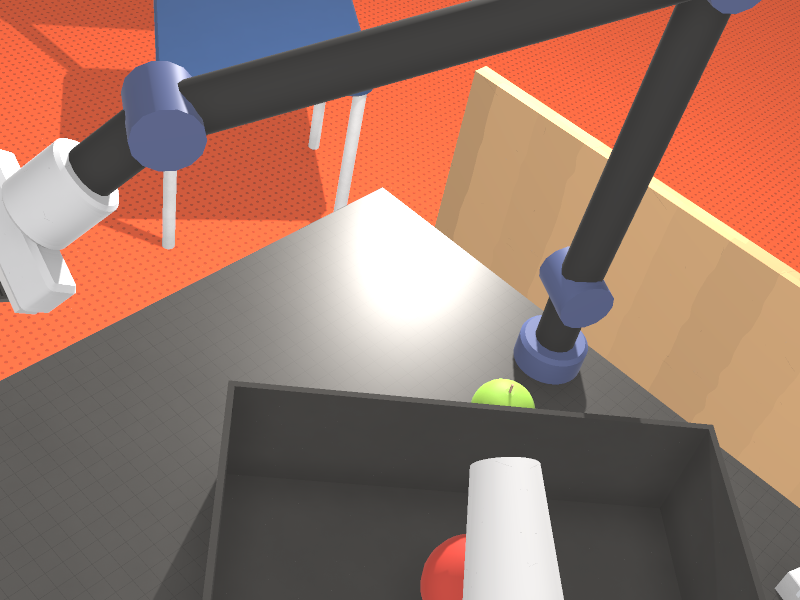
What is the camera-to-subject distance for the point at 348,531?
2.841 ft

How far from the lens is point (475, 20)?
716 mm

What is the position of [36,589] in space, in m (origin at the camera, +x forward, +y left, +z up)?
(0.786, 0.276, -0.220)

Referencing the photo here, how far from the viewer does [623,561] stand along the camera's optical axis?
89.2 cm

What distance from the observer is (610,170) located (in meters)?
0.87

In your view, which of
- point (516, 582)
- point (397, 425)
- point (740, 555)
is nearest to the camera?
point (516, 582)

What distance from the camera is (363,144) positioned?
2740 mm

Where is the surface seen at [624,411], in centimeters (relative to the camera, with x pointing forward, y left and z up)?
(102.0, -22.1, -11.0)

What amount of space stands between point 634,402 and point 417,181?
1699 mm

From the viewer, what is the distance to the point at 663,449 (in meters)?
0.88

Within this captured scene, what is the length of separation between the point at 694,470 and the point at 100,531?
0.49m

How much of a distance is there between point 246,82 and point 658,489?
1.660 ft

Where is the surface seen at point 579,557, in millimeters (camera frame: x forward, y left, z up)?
(887, -154, -220)

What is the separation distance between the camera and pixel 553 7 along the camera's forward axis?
72.1cm

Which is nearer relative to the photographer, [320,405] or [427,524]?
[320,405]

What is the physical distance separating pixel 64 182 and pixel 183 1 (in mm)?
1622

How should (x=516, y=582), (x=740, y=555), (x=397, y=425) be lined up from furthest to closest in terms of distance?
(x=397, y=425) → (x=740, y=555) → (x=516, y=582)

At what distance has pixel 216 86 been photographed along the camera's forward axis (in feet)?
2.31

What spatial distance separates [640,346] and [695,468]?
36.0cm

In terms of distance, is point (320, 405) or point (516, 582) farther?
point (320, 405)

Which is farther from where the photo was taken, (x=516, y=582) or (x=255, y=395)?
(x=255, y=395)

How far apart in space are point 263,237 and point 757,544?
1658mm

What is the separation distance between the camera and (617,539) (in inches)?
35.72
